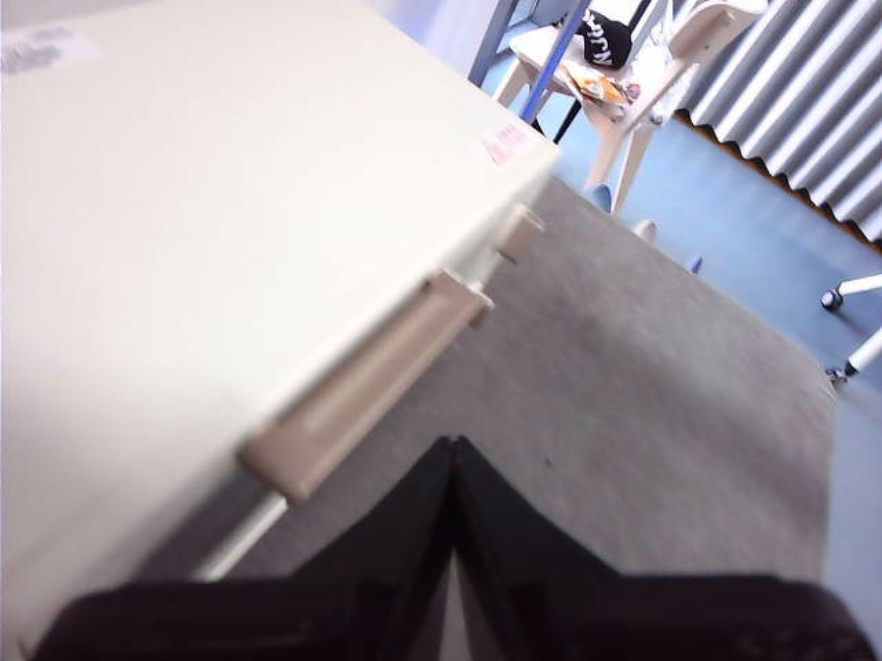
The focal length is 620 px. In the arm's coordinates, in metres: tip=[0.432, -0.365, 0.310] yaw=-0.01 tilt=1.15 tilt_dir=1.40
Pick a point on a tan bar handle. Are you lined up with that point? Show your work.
Tan bar handle: at (370, 390)
Where the gripper would land if it went straight down: (359, 627)
Gap right in the picture ≈ -0.003 m
Gap up in the picture ≈ 0.093 m
Picture right, in the arm's axes = (cos(yaw), sin(yaw)) = (cos(-0.01), sin(-0.01)) = (1.000, -0.010)
Picture up, in the arm's axes = (-sin(yaw), cos(yaw)) = (0.010, 1.000)
Move = gap right × picture right + gap up × picture up = -0.003 × (1.000, -0.010) + 0.093 × (0.010, 1.000) = (-0.002, 0.093) m
Target = tip + move = (0.432, -0.365) + (-0.002, 0.093) = (0.430, -0.272) m
Length of the move = √((-0.002)² + 0.093²) = 0.093 m
Lined up (within 0.02 m)? 0.093 ≥ 0.02, so no
